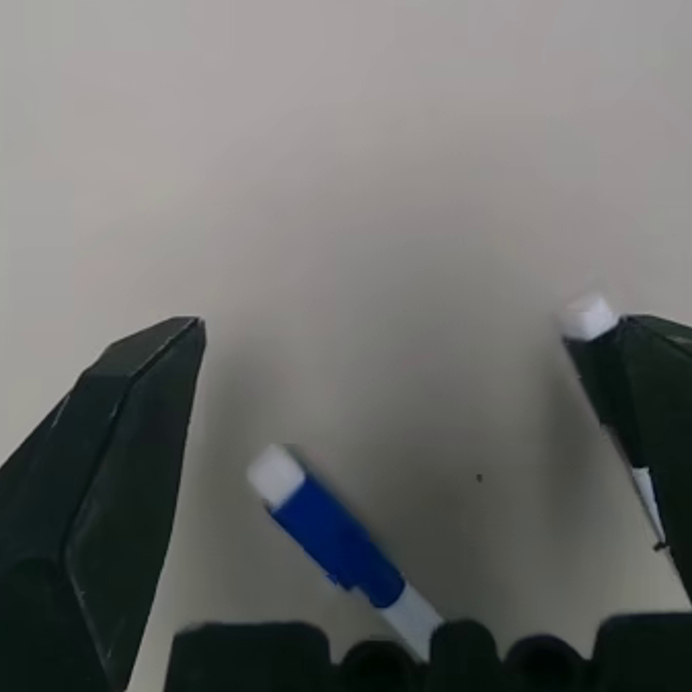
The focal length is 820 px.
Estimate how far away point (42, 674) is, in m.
0.078
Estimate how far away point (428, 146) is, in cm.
18.3
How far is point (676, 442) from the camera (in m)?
0.106
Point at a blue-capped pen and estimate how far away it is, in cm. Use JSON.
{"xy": [306, 510], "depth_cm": 17.2}
